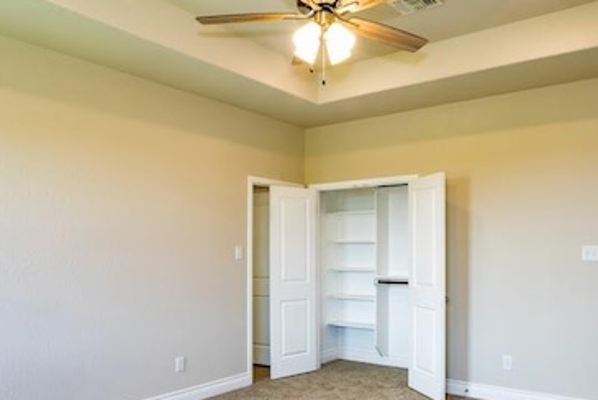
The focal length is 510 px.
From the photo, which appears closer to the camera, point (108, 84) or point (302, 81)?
point (108, 84)

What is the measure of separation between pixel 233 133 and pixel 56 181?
1830 mm

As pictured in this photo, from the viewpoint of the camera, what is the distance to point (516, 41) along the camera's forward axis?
3.94m

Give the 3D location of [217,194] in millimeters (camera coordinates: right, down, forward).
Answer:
(-762, -38, 4861)

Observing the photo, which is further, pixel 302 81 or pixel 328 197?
pixel 328 197

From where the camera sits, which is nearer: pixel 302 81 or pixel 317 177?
pixel 302 81

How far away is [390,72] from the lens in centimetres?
462

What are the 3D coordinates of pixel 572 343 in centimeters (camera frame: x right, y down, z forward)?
(226, 118, 405)

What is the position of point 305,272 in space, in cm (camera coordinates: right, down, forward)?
(7, 80, 548)

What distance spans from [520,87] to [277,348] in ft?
11.1

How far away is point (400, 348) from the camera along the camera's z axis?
18.5 feet

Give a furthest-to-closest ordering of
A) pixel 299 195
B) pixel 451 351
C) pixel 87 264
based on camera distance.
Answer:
1. pixel 299 195
2. pixel 451 351
3. pixel 87 264

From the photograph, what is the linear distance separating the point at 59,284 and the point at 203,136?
1846mm

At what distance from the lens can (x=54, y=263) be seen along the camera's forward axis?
11.9ft

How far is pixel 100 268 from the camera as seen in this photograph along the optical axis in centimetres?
389

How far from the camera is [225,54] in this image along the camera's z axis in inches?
164

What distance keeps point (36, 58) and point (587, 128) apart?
419cm

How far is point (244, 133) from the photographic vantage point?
206 inches

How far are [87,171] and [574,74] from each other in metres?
3.84

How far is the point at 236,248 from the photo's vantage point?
4993 millimetres

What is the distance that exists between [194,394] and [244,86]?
273 centimetres

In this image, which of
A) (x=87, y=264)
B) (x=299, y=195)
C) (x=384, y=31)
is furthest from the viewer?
(x=299, y=195)

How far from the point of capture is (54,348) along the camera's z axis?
3.56m
